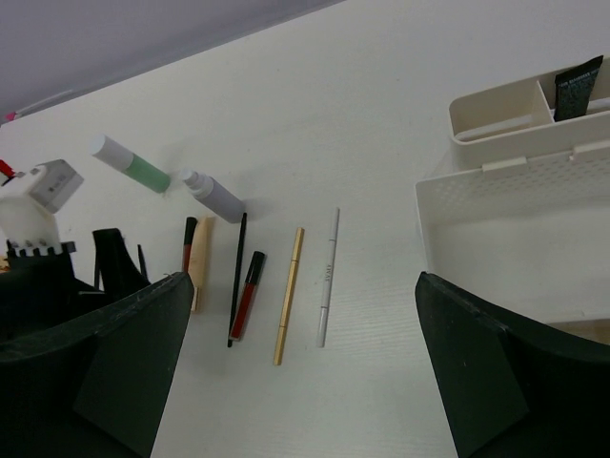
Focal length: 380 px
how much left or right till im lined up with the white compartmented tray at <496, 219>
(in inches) Right: 7.3 inches
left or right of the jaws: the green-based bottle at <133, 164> Left
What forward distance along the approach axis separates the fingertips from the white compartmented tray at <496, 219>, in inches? 6.3 inches
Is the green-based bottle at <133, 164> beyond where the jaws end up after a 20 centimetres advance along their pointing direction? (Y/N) Y
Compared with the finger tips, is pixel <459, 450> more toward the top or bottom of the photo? Bottom
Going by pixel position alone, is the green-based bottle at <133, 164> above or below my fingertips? Above
